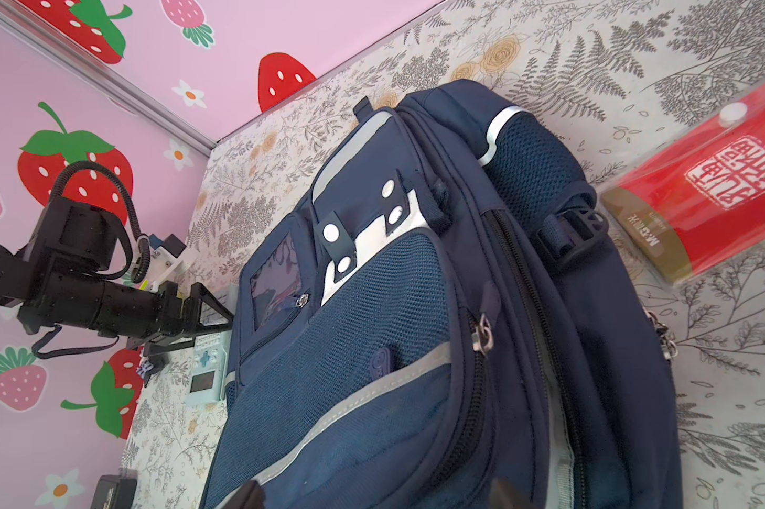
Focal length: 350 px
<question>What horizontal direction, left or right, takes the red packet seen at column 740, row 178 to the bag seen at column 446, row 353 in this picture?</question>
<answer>Left</answer>
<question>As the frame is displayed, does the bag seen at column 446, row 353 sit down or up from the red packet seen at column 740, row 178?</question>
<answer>Down</answer>
